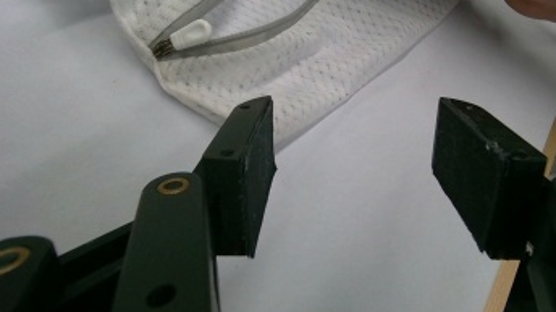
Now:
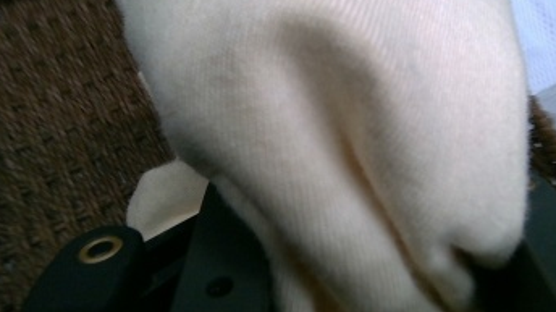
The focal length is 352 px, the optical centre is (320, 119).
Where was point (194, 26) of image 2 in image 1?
out of view
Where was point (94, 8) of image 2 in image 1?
out of view
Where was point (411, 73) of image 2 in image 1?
out of view
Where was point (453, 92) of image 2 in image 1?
out of view
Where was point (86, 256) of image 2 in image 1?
on the gripper
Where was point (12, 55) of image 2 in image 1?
out of view
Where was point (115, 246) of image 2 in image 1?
on the gripper
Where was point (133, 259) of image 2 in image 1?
on the gripper
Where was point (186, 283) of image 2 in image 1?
on the gripper
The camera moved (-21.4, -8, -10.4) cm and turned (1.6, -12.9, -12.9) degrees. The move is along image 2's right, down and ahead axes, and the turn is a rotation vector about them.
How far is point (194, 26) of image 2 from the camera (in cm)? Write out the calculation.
In image 1: out of view, so can't triangulate
Estimated depth ≈ 5.7 cm
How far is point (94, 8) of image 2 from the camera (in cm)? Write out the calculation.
In image 1: out of view, so can't triangulate
Estimated depth ≈ 23.8 cm
